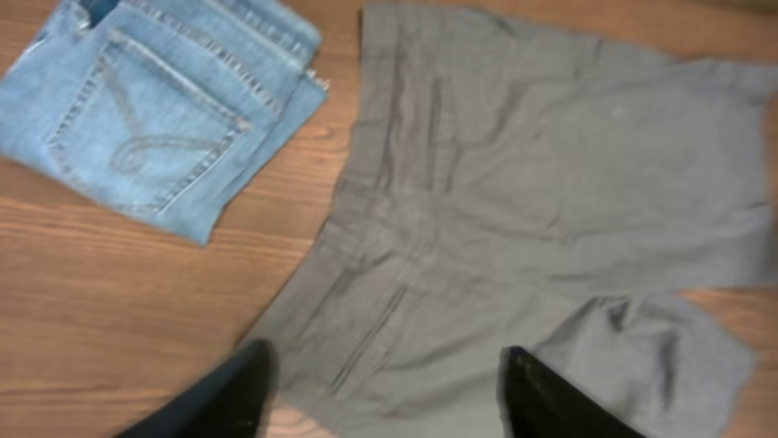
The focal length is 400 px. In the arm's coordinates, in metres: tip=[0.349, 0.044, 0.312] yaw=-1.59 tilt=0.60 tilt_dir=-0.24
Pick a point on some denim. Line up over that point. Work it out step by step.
Denim: at (161, 90)
Going straight down, the gripper lands at: (342, 290)
Offset right in the image ~ -0.179 m
Offset up in the image ~ 0.188 m
Image right, in the arm's axes = (cos(yaw), sin(yaw)) = (cos(-1.59), sin(-1.59)) = (-0.019, -1.000)
Image up, in the arm's axes = (-sin(yaw), cos(yaw)) = (1.000, -0.019)
Move = offset right * image right + offset up * image up = -0.179 * (-0.019, -1.000) + 0.188 * (1.000, -0.019) = (0.191, 0.175) m
Target = tip + move = (0.349, 0.044) + (0.191, 0.175) = (0.540, 0.219) m
Distance to move = sqrt(0.191**2 + 0.175**2) = 0.259 m
Lined up before moving (within 0.02 m)? 0.259 >= 0.02, so no
